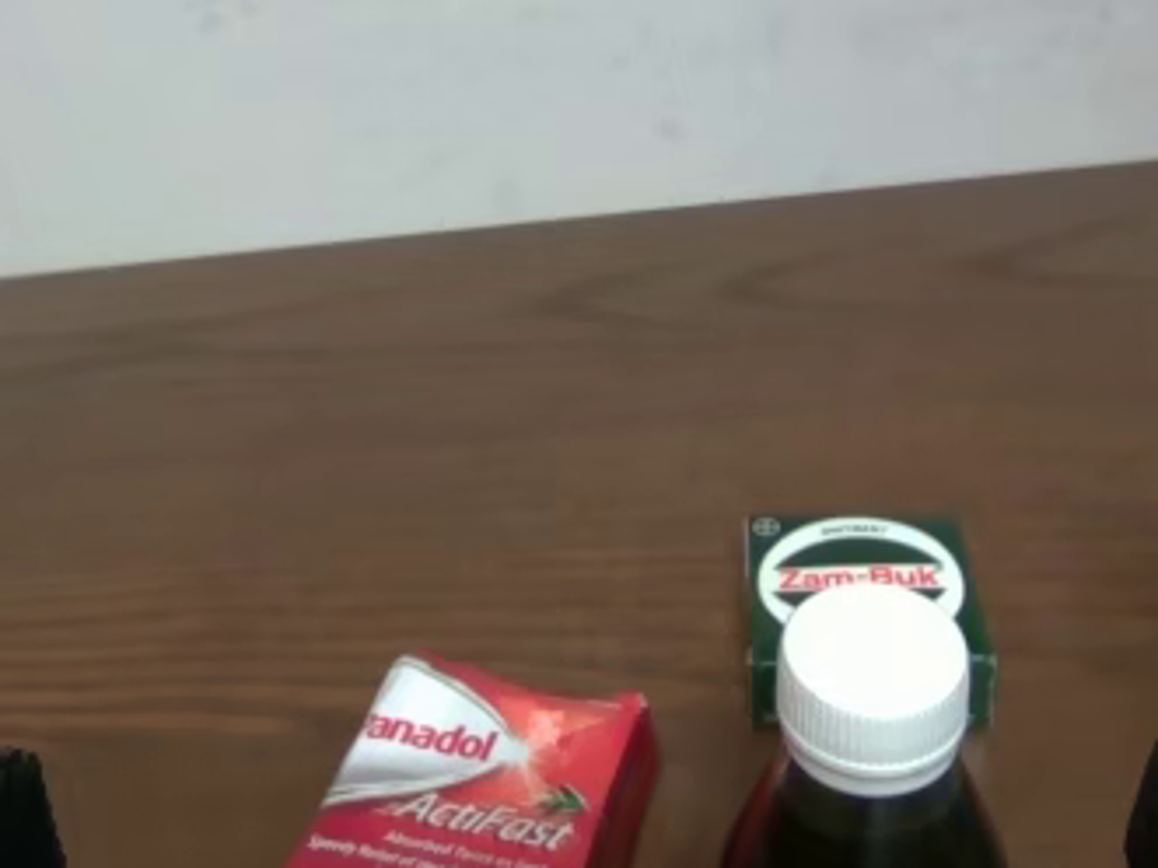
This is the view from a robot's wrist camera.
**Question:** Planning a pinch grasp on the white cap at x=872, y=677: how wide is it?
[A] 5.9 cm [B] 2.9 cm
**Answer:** [B] 2.9 cm

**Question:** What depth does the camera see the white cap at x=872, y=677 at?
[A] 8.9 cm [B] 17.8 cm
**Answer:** [B] 17.8 cm

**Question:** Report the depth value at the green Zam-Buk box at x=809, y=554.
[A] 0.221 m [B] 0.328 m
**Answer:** [B] 0.328 m

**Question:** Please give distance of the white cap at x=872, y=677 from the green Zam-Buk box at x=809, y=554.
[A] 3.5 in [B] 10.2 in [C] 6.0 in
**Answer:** [C] 6.0 in

